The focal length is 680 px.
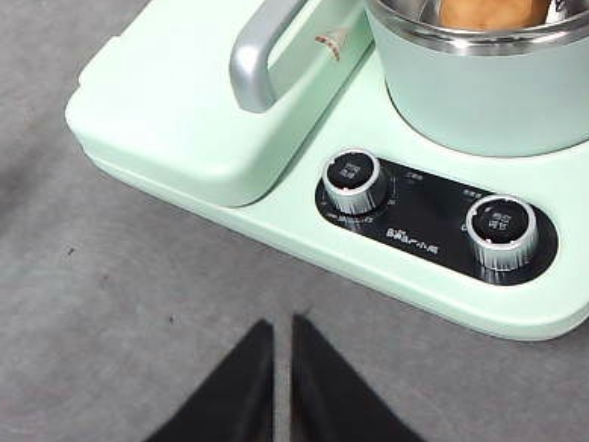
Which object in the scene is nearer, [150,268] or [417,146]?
[417,146]

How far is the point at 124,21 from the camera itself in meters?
0.66

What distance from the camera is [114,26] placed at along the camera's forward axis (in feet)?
2.17

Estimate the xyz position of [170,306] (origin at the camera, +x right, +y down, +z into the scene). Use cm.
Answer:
(-8.3, 5.7, 46.1)

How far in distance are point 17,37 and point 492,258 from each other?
22.51 inches

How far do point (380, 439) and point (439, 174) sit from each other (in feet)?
1.04

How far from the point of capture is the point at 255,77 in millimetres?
393

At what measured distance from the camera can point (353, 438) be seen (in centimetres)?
8.3

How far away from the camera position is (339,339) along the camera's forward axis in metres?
0.41

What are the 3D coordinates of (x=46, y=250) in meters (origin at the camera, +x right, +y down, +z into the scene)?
(-0.190, 0.023, 0.523)

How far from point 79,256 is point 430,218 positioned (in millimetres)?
272

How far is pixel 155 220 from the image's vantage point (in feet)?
1.67

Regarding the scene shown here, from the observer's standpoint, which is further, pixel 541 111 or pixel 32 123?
pixel 32 123

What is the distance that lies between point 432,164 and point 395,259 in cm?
6.5

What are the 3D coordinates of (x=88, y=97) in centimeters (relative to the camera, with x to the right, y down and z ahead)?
(-14.3, -8.6, 46.7)

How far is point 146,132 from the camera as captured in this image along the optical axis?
43.1cm

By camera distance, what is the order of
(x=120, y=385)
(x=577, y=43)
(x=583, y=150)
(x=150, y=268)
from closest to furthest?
1. (x=577, y=43)
2. (x=583, y=150)
3. (x=120, y=385)
4. (x=150, y=268)

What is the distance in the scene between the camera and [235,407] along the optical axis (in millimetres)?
90

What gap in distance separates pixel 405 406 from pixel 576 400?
8.6 cm

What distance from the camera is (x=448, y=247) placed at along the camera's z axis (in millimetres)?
360

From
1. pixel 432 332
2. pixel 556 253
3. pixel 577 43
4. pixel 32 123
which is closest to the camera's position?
pixel 577 43

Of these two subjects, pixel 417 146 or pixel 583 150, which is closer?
pixel 583 150

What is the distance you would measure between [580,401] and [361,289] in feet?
0.44
